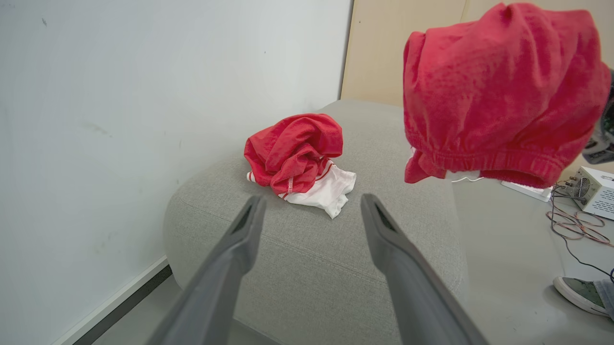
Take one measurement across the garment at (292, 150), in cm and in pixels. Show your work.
True size ≈ 19.7 cm
Endpoints: (256, 133), (354, 181)
Size in pixels = √((354 - 256)² + (181 - 133)²) = 109 px
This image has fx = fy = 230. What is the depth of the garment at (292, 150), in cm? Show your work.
Distance = focal length × true size / size in pixels = 230 × 19.7 / 109 = 41.6 cm
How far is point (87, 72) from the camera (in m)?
0.365
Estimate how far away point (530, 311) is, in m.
0.626
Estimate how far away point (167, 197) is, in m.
0.581
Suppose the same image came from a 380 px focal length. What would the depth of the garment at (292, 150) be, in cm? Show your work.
Distance = focal length × true size / size in pixels = 380 × 19.7 / 109 = 68.7 cm
